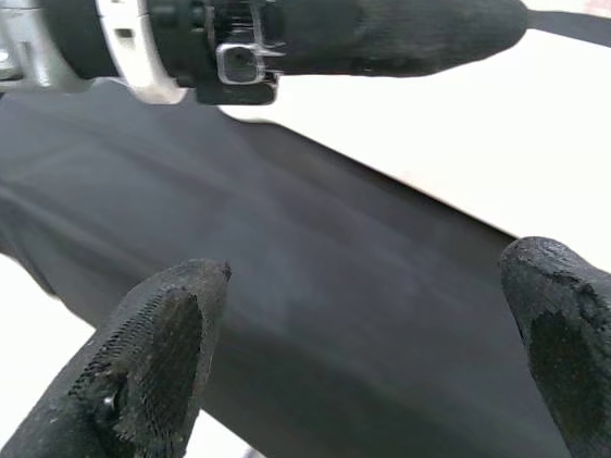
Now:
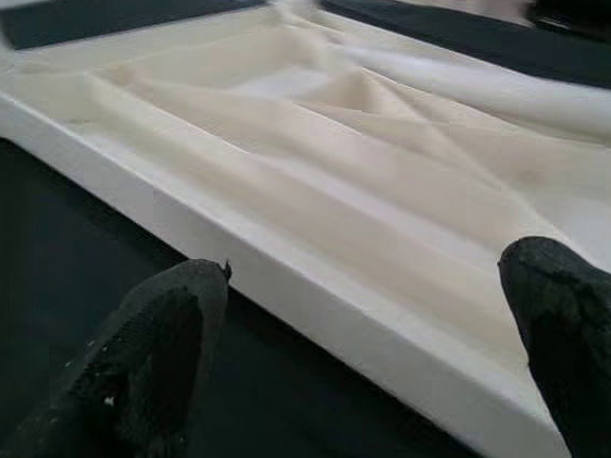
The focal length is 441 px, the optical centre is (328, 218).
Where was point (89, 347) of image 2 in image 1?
on the gripper
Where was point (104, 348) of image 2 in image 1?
on the gripper
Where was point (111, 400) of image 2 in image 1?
on the gripper
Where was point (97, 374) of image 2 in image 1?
on the gripper
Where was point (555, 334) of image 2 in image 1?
on the gripper
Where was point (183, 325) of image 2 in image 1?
on the gripper
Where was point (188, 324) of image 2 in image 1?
on the gripper
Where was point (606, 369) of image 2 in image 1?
on the gripper
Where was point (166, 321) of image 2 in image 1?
on the gripper
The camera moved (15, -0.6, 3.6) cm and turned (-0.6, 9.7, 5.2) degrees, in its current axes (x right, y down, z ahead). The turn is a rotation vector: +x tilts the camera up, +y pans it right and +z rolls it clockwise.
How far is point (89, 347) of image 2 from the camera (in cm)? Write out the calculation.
In image 1: it moves with the camera, so can't triangulate
Estimated depth ≈ 6.6 cm
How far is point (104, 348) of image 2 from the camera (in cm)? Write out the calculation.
In image 1: it moves with the camera, so can't triangulate
Estimated depth ≈ 6.4 cm
